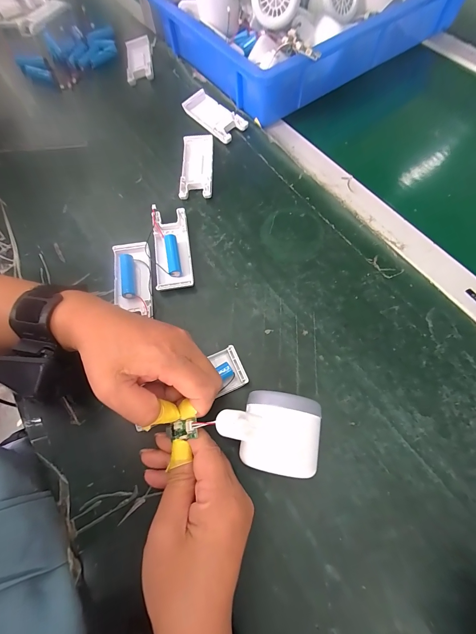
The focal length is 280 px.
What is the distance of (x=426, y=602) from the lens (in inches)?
8.15

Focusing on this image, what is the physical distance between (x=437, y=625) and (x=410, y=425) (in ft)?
0.437

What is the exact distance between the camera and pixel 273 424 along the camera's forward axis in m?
0.208

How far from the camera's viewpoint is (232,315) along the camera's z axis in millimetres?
299

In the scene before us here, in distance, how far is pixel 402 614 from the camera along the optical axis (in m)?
0.203

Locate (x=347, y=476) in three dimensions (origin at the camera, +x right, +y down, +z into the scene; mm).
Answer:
(92, 135, 240)

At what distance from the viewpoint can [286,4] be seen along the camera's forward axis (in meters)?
0.336

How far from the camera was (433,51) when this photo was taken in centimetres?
47.8

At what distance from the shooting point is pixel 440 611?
0.205m

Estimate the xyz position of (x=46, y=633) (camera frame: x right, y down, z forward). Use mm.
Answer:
(-126, 208, 187)

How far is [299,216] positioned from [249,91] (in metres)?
0.189

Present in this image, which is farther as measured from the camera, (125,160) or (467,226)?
(467,226)

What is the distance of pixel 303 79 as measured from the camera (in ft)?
1.183

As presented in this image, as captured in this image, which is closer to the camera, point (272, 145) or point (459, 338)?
point (459, 338)

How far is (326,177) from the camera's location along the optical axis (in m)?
0.361

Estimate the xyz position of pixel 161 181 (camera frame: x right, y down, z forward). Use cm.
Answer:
(-9.9, -17.5, 36.6)

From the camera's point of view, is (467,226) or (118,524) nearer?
(118,524)

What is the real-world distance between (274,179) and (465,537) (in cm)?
40.0

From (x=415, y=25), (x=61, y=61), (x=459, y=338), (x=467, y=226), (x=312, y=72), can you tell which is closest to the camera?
(x=459, y=338)

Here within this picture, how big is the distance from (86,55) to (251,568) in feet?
2.291

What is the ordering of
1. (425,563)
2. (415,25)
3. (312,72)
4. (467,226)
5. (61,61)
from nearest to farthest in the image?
(425,563), (312,72), (415,25), (61,61), (467,226)

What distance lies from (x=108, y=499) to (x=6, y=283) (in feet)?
0.674

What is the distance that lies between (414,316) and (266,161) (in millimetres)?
265
